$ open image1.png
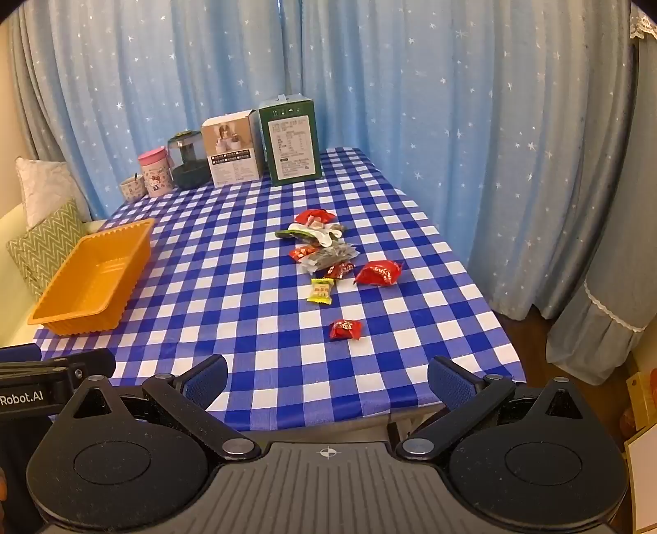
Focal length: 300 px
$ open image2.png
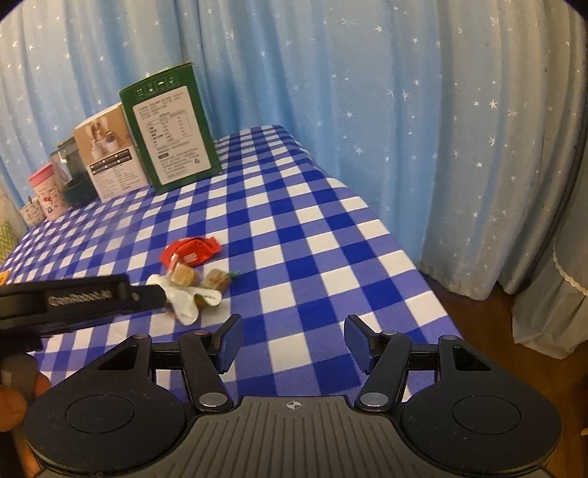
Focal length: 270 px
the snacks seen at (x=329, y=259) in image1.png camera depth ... 44.4 cm
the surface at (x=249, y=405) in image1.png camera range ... 29.5 cm
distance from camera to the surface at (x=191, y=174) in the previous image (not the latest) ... 77.8 cm
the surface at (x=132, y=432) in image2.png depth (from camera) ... 4.1 cm
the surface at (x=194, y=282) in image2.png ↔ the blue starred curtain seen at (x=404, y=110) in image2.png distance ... 70.6 cm
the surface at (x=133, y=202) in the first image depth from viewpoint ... 79.7 cm
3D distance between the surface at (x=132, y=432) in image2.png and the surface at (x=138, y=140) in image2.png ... 45.1 cm
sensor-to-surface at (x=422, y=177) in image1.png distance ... 100.5 cm
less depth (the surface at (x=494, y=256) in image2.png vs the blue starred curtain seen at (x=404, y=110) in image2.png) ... The blue starred curtain seen at (x=404, y=110) in image2.png
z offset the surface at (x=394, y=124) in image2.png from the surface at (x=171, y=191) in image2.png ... 22.7 cm
